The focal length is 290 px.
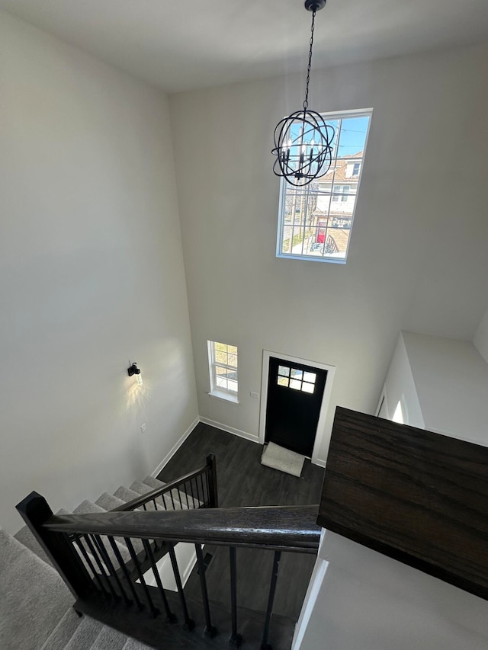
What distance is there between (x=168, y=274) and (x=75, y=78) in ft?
7.22

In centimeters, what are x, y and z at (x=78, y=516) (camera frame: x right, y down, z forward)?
(-75, 87, 132)

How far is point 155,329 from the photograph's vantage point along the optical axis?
13.4ft

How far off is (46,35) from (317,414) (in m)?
5.03

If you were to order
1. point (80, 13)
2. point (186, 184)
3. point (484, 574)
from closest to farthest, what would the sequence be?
point (484, 574), point (80, 13), point (186, 184)

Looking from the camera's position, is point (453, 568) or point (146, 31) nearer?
point (453, 568)

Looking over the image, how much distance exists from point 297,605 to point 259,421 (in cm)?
233

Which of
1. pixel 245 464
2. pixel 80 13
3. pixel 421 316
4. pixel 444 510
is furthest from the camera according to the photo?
pixel 245 464

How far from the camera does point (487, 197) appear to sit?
266 centimetres

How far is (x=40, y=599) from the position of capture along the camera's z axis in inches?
72.8

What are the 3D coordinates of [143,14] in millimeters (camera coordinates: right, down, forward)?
(-694, -2149, 2023)

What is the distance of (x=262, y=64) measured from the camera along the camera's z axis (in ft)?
9.01

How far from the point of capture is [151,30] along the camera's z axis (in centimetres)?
222

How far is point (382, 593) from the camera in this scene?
45 centimetres

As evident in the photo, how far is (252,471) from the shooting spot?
4.75 m

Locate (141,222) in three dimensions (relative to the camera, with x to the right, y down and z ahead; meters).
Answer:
(-1.23, -1.22, 3.50)

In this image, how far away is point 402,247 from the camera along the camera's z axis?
312 centimetres

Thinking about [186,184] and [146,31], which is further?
[186,184]

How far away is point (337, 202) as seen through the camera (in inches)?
132

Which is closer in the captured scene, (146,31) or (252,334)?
(146,31)

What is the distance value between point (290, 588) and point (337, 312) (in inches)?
129

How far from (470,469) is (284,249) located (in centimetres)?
352

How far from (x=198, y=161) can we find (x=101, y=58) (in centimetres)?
133
